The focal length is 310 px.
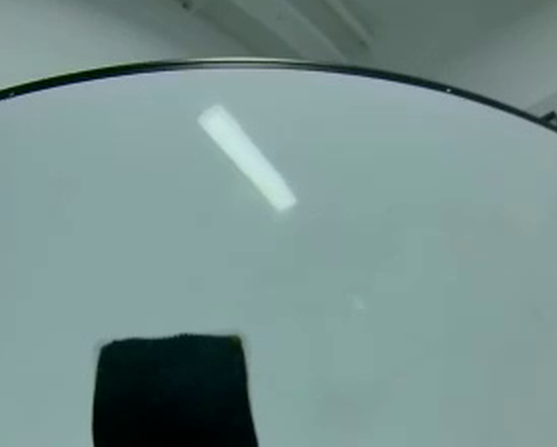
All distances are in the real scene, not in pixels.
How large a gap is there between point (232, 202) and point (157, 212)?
0.185ft

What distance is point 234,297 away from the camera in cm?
19.2

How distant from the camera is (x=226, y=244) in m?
0.212

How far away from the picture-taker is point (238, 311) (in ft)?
0.616

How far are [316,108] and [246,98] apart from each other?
67mm

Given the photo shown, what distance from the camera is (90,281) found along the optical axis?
0.175 m

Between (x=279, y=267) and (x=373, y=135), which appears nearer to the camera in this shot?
(x=279, y=267)

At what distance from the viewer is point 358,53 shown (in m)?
2.177

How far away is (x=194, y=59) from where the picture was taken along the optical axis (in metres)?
0.329

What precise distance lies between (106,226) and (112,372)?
148 mm

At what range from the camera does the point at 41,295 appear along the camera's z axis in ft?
0.527

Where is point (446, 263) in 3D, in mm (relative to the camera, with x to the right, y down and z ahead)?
(136, 26, 249)

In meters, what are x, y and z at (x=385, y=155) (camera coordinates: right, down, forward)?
(0.098, -0.063, 0.298)

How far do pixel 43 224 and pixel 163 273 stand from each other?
0.106 m

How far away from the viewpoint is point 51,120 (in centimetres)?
24.9

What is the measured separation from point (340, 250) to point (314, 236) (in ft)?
0.070

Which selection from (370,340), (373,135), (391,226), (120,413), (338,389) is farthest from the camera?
(373,135)

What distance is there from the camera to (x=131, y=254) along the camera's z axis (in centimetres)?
19.2

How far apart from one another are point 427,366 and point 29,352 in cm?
27.0

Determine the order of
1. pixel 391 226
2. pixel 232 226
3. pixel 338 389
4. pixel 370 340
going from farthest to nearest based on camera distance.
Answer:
pixel 391 226 > pixel 232 226 > pixel 370 340 > pixel 338 389

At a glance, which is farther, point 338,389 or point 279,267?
point 279,267

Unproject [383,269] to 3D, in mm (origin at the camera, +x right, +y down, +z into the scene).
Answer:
(77, 31, 230)

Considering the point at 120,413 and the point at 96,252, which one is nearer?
the point at 120,413
